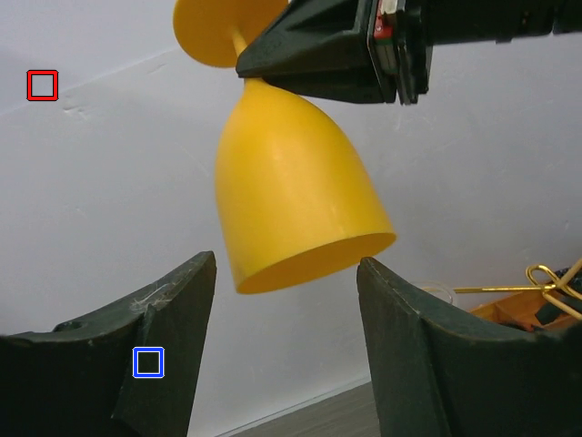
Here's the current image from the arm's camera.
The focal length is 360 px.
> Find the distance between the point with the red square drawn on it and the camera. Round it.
18 in
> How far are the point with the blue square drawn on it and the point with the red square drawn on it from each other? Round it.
20 in
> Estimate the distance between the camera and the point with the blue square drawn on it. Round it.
3 in
